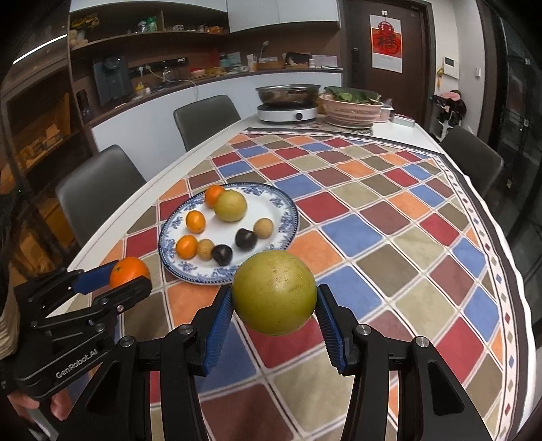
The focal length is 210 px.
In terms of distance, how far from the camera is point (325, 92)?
68.6cm

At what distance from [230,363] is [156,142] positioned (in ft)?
3.804

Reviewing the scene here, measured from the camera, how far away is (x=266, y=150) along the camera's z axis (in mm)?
532

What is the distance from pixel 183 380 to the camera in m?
0.048

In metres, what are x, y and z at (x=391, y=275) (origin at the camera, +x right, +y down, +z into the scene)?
(0.145, 0.052, 0.226)

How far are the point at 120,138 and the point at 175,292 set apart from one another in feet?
3.101

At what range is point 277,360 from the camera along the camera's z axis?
0.173 meters

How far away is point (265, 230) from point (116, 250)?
0.279 m

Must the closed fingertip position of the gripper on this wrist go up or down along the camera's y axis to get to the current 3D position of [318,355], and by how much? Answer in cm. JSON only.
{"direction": "down", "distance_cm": 7.9}

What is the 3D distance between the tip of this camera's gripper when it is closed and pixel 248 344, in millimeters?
98

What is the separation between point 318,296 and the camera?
106mm

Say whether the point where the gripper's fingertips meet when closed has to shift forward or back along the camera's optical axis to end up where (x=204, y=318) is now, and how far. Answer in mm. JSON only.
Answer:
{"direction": "back", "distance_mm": 46}

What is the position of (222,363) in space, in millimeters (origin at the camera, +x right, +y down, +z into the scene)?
(-51, 127, 173)

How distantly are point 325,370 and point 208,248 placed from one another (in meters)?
0.195

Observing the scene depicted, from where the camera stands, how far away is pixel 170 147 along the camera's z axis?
1042 mm

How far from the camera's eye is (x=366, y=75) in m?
1.550

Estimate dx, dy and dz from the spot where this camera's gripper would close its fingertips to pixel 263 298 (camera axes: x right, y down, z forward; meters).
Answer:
(-0.006, -0.006, -0.033)

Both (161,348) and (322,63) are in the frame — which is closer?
(161,348)

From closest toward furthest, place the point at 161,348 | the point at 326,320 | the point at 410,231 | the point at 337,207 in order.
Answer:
the point at 161,348, the point at 326,320, the point at 410,231, the point at 337,207

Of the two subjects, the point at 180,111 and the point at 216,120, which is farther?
the point at 216,120

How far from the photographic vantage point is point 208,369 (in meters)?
0.061

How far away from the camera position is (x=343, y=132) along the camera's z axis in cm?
62.1

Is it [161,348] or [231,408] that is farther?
[231,408]

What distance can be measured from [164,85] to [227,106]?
776 millimetres

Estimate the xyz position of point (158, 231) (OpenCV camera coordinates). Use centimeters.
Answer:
(-20.4, -0.5, 32.9)

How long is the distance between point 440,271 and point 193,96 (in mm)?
1487

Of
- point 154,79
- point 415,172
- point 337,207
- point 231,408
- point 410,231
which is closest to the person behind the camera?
point 231,408
